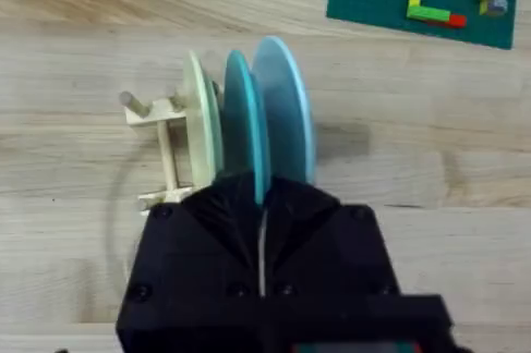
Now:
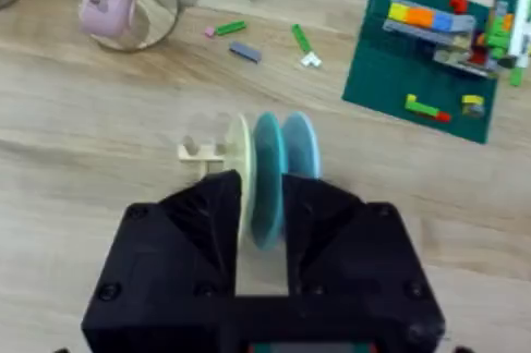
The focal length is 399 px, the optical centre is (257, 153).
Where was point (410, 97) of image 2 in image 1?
[413, 1]
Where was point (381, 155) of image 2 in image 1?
[383, 81]
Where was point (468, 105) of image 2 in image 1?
[486, 0]
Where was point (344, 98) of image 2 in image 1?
[328, 15]
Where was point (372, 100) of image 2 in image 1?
[365, 12]
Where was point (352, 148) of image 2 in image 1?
[347, 78]
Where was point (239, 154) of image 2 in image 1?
[192, 104]
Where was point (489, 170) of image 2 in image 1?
[518, 81]
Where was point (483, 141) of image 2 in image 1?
[508, 45]
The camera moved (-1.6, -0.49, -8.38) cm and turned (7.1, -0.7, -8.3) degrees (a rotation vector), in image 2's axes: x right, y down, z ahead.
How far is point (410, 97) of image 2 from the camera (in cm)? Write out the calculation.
In image 1: (413, 1)
Lens distortion: small
With the camera's turn undone = (413, 1) rotated by (-7.1, 0.7, 8.3) degrees = (429, 78)
Parallax in x = 429 - 410 = 19 px
Pixels from centre = 429 - 257 = 172 px
Depth = (focal length × move right - pixels from centre × move ahead) / parallax = (399 × (-1.6) - 172 × (-8.38)) / 19 = (-638.4 - (-1441.36)) / 19 = 802.96 / 19 = 42.3 cm
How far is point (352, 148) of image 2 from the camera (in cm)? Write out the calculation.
In image 1: (347, 78)
Lens distortion: small
With the camera's turn undone = (347, 78) rotated by (-7.1, 0.7, 8.3) degrees = (357, 142)
Parallax in y = 142 - 148 = -6 px, too small to triangulate
Depth by eye ≈ 41.1 cm
